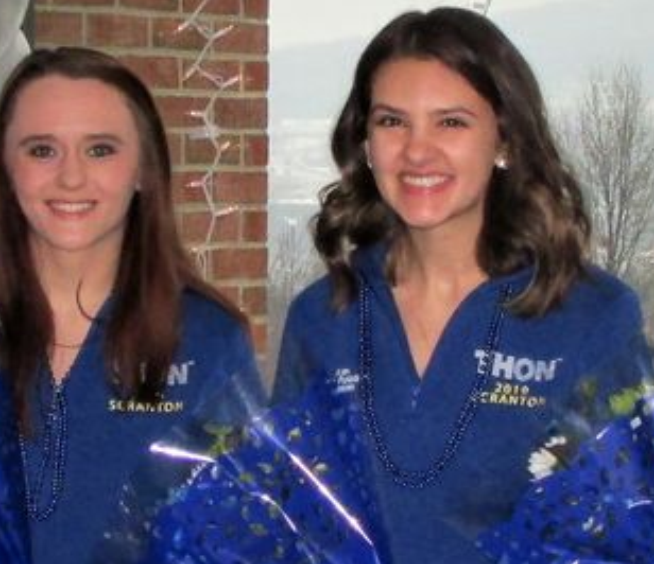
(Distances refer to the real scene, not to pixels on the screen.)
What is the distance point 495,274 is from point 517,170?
112mm

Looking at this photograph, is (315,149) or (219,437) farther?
(315,149)

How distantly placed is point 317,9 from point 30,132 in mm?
1857

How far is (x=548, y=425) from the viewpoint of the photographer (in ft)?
6.41

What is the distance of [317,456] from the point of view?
192cm

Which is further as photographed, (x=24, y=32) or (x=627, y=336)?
(x=24, y=32)

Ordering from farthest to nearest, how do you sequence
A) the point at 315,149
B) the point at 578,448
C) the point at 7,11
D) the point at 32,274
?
the point at 315,149 > the point at 7,11 > the point at 32,274 > the point at 578,448

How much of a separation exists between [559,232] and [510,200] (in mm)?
64

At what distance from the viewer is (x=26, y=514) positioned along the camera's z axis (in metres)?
2.04

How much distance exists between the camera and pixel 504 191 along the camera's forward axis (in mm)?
2104

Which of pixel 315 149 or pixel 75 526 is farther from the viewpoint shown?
pixel 315 149

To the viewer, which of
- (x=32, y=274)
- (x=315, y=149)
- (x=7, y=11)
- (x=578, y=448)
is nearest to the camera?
(x=578, y=448)

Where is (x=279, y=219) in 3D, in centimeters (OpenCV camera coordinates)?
(-10, -13, 406)

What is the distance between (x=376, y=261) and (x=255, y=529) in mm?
363

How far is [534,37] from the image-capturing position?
3653mm

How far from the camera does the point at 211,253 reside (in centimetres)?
407

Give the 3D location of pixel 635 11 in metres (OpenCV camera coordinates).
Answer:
(0.55, -0.48, 3.54)

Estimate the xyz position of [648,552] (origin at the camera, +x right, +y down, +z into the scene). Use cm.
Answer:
(30, 25, 183)

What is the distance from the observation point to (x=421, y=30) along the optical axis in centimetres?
208

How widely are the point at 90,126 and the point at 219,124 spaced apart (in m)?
1.95

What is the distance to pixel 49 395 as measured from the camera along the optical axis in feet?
7.00

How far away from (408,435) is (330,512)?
0.14 m

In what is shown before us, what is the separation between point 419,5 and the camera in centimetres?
381
